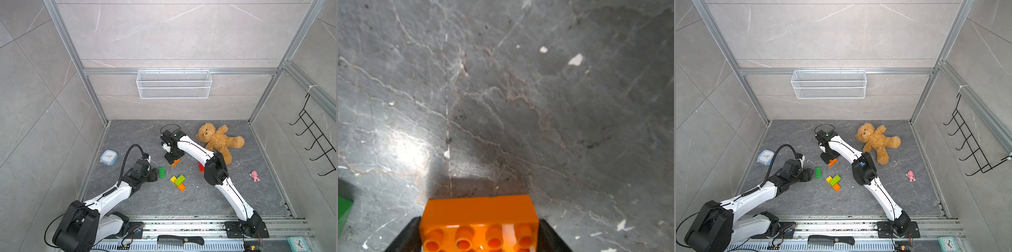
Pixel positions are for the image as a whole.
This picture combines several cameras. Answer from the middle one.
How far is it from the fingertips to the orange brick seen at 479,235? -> I'd put it at 10 mm.
